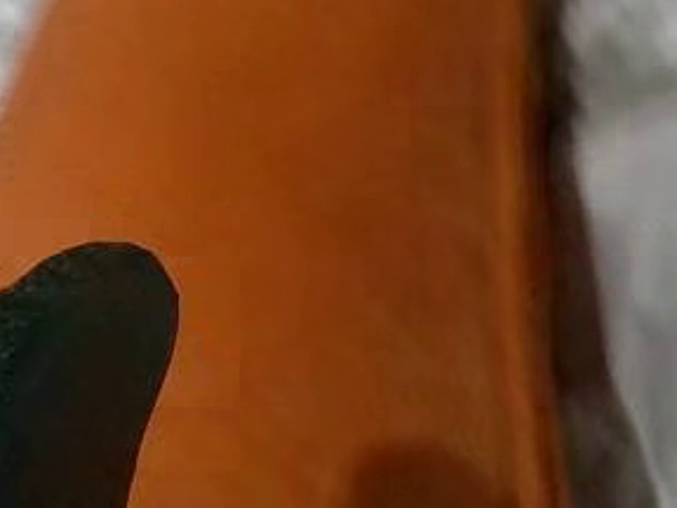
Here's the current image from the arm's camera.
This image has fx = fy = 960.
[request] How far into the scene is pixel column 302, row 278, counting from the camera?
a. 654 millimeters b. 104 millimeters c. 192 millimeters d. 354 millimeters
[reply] c
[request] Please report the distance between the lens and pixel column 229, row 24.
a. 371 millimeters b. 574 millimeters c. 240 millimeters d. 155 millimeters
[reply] c
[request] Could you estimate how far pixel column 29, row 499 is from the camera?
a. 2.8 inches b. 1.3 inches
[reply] a
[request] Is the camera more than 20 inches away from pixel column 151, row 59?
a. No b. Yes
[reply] a
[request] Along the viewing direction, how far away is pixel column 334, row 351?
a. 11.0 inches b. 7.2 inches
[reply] b
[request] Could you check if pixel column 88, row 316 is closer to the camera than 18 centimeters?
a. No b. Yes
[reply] b
